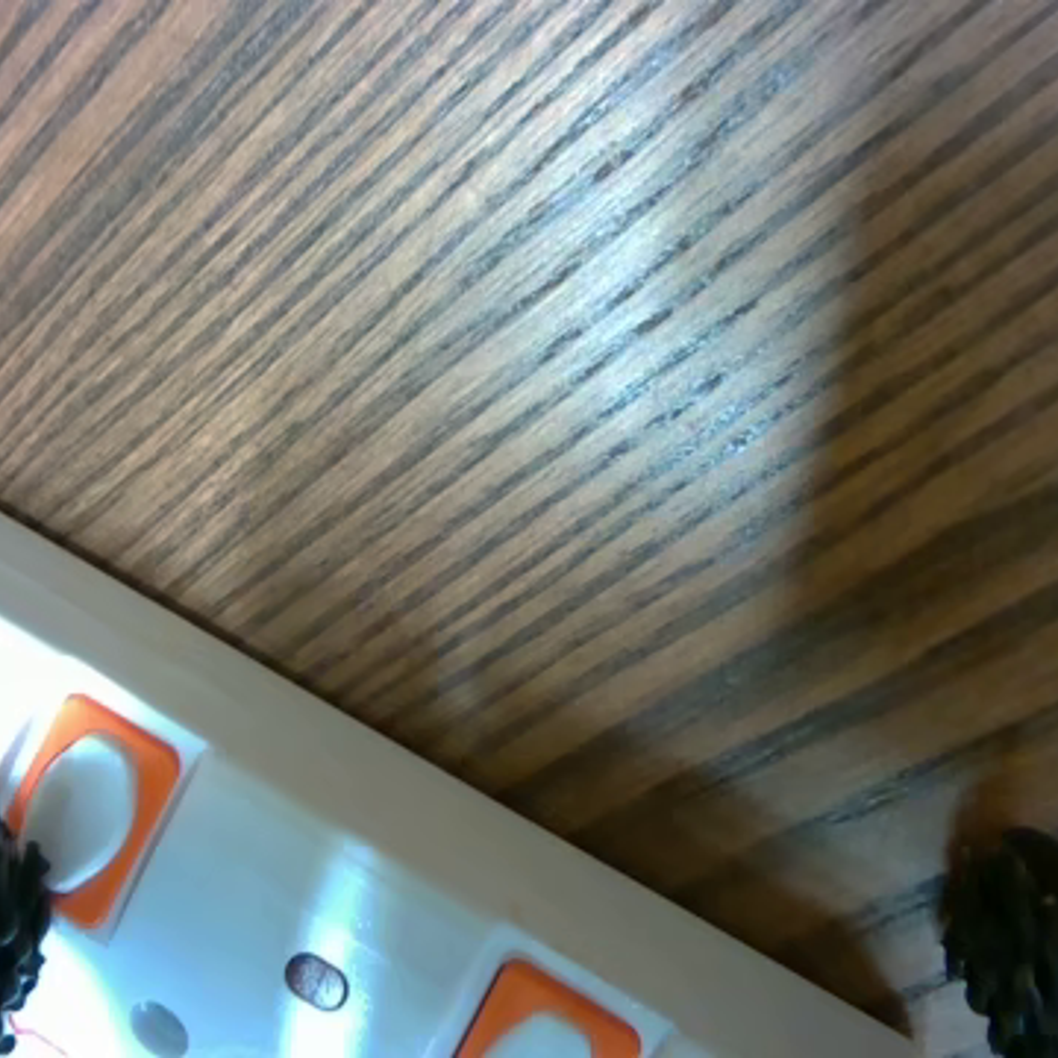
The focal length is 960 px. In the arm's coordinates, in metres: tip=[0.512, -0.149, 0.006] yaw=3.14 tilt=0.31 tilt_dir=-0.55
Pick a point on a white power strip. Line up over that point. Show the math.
White power strip: pixel (318, 909)
Going straight down, the gripper lands at: (522, 872)
Offset right in the image ≈ -0.019 m
Offset up in the image ≈ -0.004 m
Image right, in the arm's axes = (cos(yaw), sin(yaw)) = (cos(3.14), sin(3.14)) = (-1.000, 0.002)
Image up, in the arm's axes = (-sin(yaw), cos(yaw)) = (-0.002, -1.000)
Move = offset right · image right + offset up · image up = -0.019 · (-1.000, 0.002) + (-0.004) · (-0.002, -1.000) = (0.019, 0.004) m
New position = tip + move = (0.512, -0.149) + (0.019, 0.004) = (0.531, -0.145) m
Distance to move = √(0.019² + 0.004²) = 0.019 m
Lined up before the move (within 0.02 m)? 0.019 < 0.02, so yes
